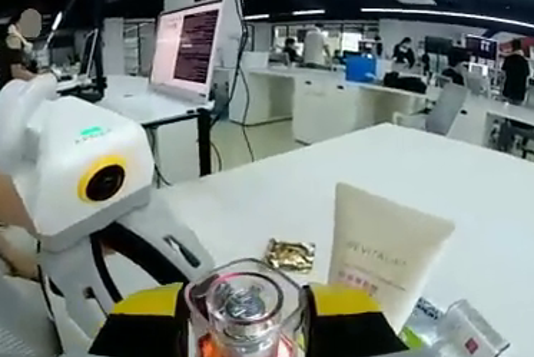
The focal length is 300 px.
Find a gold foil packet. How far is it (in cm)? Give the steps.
Location: (291, 255)
Edge pixels: (264, 253), (314, 260)
Span in pixels = √((314 - 264)² + (260 - 253)²) = 50 px
Actual span ≈ 6.5 cm
Depth = focal length · actual span / span in pixels = 300 · 6.5 / 50 = 39.0 cm
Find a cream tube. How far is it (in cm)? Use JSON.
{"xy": [381, 245], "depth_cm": 12.5}
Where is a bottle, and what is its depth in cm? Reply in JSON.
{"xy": [245, 346], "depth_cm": 8.7}
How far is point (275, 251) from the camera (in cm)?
38.1
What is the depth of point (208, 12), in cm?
63.6
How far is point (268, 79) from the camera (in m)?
3.764
